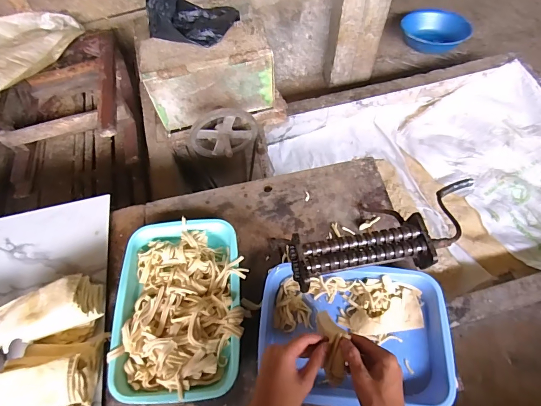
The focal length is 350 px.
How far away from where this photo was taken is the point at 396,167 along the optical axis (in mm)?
1711

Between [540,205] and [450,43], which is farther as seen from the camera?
[450,43]

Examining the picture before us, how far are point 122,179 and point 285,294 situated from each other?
2.734ft

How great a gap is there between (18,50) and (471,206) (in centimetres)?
191.2

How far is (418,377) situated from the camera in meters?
0.59

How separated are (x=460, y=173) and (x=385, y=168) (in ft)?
1.14

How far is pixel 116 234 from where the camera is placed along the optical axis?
0.75 meters

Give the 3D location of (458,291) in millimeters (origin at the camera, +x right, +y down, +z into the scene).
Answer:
(791, 370, 1470)

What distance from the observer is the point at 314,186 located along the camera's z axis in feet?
2.51

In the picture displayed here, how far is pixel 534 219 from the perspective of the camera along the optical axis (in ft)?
5.10

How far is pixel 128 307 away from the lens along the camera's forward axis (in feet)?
2.13

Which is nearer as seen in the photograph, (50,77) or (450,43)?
(50,77)

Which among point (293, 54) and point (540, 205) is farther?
point (293, 54)

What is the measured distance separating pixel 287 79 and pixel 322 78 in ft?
0.73

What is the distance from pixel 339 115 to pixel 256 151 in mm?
719

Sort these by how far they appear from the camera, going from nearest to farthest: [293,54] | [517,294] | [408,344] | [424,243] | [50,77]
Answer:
[424,243]
[408,344]
[517,294]
[50,77]
[293,54]

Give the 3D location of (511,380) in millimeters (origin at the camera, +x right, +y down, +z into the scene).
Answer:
(881, 648, 1297)

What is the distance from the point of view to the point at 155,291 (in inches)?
25.98

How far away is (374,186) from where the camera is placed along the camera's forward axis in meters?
0.76

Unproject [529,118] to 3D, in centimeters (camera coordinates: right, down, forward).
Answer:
(125.7, -41.3, 166.5)

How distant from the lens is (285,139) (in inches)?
69.17

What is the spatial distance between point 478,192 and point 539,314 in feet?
1.78

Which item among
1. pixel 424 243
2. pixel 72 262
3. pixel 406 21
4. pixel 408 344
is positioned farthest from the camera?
pixel 406 21
